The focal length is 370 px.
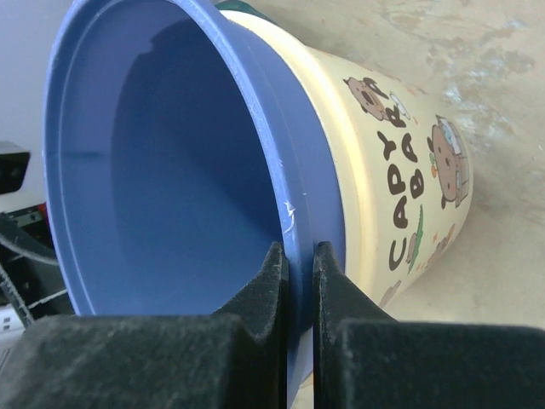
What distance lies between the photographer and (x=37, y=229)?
0.354 metres

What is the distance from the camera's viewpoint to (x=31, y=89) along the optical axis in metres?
0.669

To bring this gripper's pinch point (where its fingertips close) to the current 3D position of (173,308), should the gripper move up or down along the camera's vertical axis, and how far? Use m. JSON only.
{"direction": "down", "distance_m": 0.062}

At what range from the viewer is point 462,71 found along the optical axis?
43.5cm

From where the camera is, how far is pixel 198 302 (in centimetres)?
29.1

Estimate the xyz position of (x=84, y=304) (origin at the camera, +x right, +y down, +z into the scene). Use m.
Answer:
(-0.136, 0.073, 0.278)

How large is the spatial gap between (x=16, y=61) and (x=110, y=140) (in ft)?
1.662

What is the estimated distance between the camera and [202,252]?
299mm

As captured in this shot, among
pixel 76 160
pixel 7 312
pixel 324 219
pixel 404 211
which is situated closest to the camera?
pixel 324 219

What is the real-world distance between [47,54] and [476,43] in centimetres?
67.3

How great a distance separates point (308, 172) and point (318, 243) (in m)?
0.026

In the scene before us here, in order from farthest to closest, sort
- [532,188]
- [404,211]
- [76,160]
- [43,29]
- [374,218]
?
1. [43,29]
2. [532,188]
3. [76,160]
4. [404,211]
5. [374,218]

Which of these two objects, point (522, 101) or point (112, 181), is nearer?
point (112, 181)

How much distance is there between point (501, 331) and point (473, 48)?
0.502m

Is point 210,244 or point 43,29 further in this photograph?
point 43,29

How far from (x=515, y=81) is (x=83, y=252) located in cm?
46.4

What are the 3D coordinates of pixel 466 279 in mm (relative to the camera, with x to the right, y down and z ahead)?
(210, 81, 382)

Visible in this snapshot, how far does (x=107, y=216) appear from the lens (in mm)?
291

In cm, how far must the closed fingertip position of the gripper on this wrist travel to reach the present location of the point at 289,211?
3.3

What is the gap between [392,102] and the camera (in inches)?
8.21

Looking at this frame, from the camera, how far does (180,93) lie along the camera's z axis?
262 mm

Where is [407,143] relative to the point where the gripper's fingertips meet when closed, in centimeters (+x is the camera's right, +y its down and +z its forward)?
(6.4, -5.2, 5.3)

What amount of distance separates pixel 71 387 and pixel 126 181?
0.905ft

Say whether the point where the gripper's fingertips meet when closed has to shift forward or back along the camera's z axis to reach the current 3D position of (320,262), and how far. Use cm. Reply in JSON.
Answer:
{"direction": "back", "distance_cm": 3.6}

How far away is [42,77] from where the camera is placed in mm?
671

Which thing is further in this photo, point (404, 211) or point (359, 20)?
point (359, 20)

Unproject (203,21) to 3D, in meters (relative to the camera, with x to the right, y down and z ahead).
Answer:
(-0.023, -0.063, 0.130)
